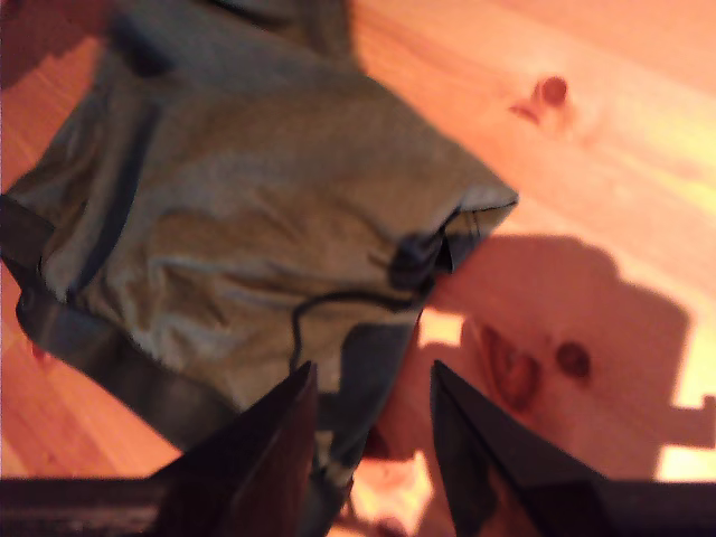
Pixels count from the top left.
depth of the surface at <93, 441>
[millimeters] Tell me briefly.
Along the camera's viewing axis, the surface at <93, 441> is 296 mm out.

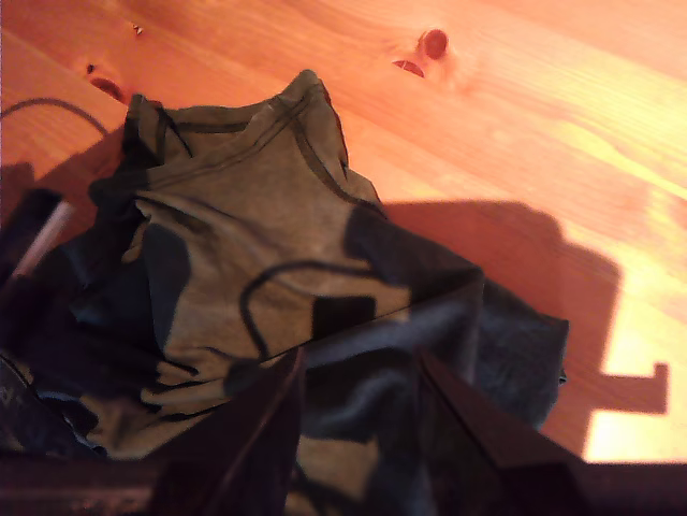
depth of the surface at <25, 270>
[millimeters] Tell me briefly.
Along the camera's viewing axis, the surface at <25, 270> is 196 mm out.

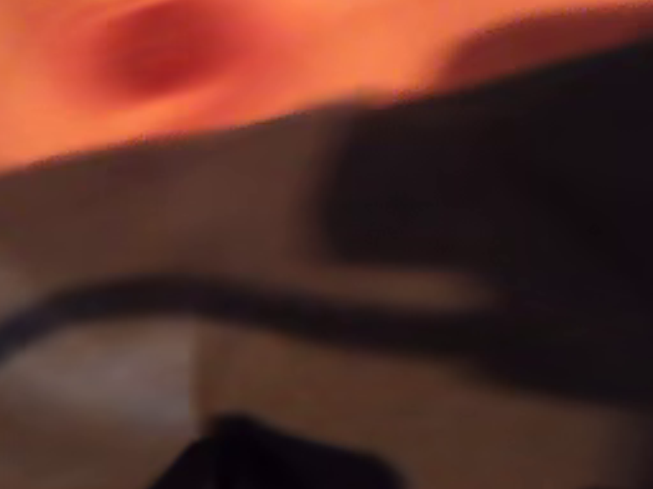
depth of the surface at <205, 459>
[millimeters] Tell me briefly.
Along the camera's viewing axis, the surface at <205, 459> is 123 mm out.

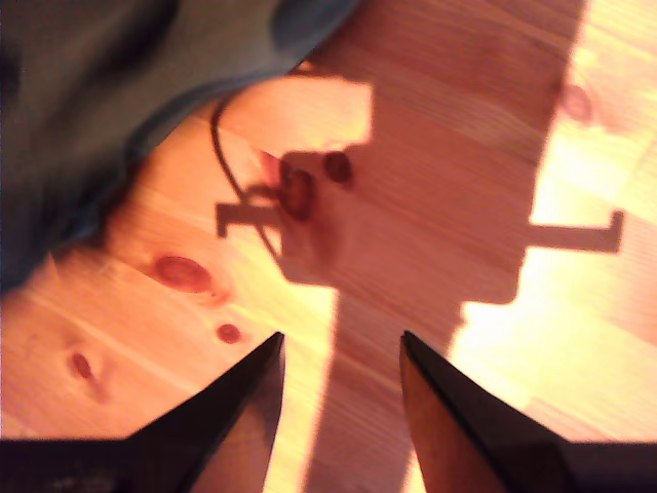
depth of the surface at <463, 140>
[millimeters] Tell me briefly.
Along the camera's viewing axis, the surface at <463, 140> is 211 mm out.

